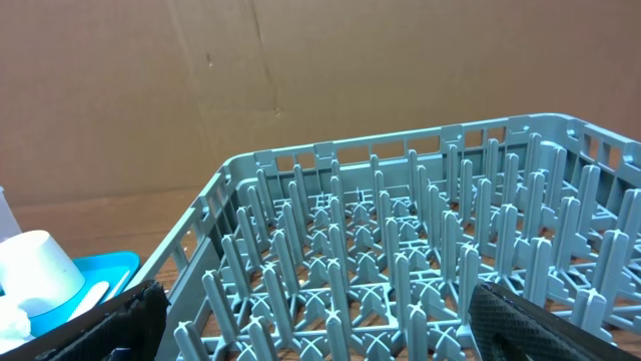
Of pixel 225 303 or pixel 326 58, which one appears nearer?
pixel 225 303

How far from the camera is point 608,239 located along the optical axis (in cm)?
25.3

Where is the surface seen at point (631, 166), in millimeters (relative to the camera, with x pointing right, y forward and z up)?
(314, 322, 12)

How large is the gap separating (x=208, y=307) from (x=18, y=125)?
0.647 metres

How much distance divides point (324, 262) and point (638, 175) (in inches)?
12.95

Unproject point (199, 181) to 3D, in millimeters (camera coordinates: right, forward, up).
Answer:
(-246, 677, -4)

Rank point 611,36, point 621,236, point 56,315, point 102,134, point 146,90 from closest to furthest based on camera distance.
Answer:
point 621,236
point 56,315
point 611,36
point 146,90
point 102,134

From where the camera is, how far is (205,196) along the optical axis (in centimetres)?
38.9

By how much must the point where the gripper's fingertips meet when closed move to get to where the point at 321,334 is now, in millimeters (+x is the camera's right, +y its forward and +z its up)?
(3, 184, -98)

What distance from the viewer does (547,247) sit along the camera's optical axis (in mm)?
256

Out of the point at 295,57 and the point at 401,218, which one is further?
the point at 295,57

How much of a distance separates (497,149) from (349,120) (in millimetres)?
247

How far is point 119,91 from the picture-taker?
61.4 centimetres

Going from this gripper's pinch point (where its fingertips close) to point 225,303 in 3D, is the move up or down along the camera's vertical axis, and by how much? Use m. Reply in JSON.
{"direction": "down", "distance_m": 0.072}

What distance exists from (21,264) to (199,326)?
235 mm

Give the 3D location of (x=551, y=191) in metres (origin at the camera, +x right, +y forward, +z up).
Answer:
(0.299, 0.412, -0.015)

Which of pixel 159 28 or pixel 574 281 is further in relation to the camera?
pixel 159 28

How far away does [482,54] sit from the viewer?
522 mm

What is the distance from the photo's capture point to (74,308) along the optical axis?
389 mm

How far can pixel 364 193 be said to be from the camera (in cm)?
50.6

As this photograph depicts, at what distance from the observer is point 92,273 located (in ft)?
1.467

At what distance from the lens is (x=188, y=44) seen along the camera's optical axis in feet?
1.844

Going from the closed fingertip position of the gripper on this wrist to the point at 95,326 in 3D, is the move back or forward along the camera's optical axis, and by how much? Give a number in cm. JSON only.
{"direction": "back", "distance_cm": 2.8}

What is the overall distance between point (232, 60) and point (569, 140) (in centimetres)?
52.2

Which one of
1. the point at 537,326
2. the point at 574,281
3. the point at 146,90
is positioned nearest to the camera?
the point at 537,326

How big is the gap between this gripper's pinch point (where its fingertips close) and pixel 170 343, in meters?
0.248

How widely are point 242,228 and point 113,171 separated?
471mm
